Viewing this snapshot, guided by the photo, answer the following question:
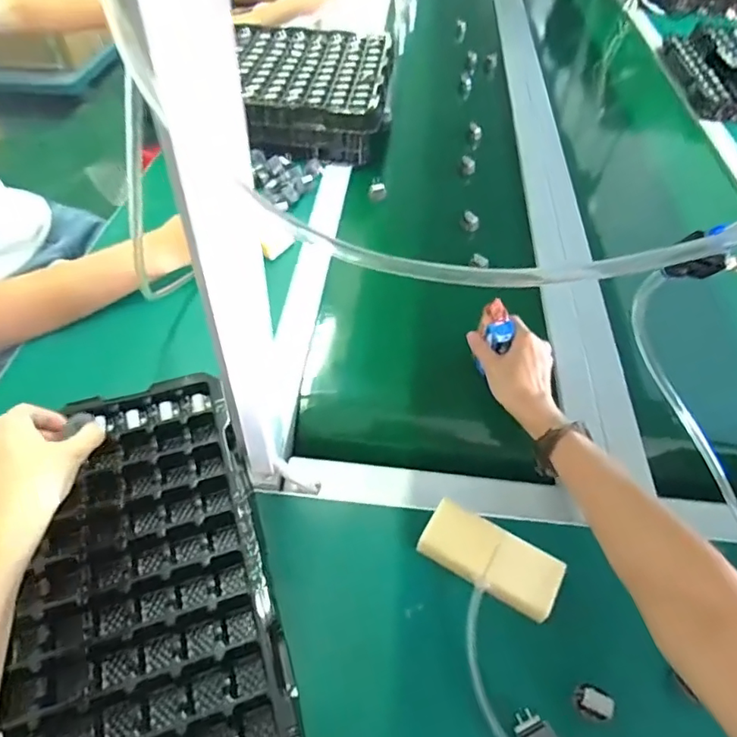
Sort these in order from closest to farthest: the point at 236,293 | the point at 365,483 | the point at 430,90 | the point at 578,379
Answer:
the point at 236,293, the point at 365,483, the point at 578,379, the point at 430,90

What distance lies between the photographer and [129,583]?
0.436m

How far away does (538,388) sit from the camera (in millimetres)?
536

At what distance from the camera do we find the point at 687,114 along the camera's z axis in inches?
45.01

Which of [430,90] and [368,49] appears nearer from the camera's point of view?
[368,49]

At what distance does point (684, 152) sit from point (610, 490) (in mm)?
1031

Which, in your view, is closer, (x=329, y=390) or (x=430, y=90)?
(x=329, y=390)

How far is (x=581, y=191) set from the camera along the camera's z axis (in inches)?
69.75

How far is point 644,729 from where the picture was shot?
1.375ft

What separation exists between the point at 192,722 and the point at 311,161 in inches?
30.54

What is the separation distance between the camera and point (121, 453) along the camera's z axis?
52.5 centimetres

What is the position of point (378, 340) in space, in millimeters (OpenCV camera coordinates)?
(12, -34, 648)

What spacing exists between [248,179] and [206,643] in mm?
352

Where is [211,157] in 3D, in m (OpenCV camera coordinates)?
(-0.088, -0.118, 0.296)

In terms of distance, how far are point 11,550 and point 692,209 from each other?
1.268 metres

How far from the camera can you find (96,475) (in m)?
0.502

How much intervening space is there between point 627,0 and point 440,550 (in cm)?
178.0

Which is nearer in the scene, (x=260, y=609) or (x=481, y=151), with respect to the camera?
(x=260, y=609)

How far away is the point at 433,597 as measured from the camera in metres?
0.461

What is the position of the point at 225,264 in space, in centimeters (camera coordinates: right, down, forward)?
(-9.3, -6.8, 34.6)

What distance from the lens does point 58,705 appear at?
0.391m

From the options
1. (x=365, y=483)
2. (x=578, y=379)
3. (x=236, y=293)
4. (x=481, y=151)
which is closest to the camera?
(x=236, y=293)

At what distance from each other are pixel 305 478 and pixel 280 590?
0.409 feet
